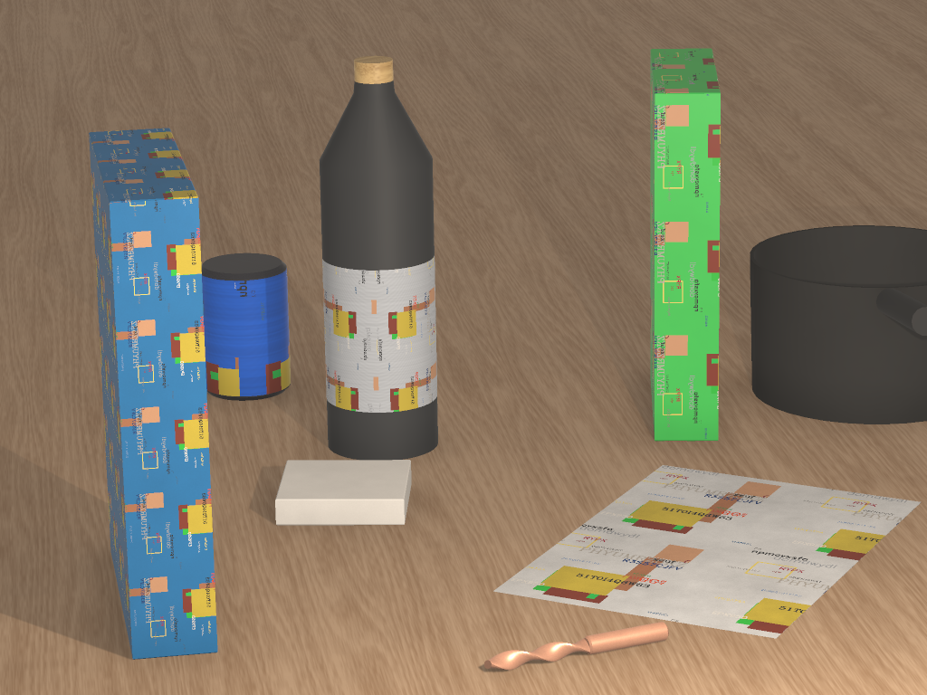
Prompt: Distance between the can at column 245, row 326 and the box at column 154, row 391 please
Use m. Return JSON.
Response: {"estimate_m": 0.57}

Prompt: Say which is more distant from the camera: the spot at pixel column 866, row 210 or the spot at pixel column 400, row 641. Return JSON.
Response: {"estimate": "spot at pixel column 866, row 210"}

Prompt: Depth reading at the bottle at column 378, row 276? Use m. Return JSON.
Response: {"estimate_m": 2.37}

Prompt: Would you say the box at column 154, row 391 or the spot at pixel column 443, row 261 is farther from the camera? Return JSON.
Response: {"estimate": "spot at pixel column 443, row 261"}

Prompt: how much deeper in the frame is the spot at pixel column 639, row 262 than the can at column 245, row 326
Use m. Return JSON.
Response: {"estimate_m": 0.42}

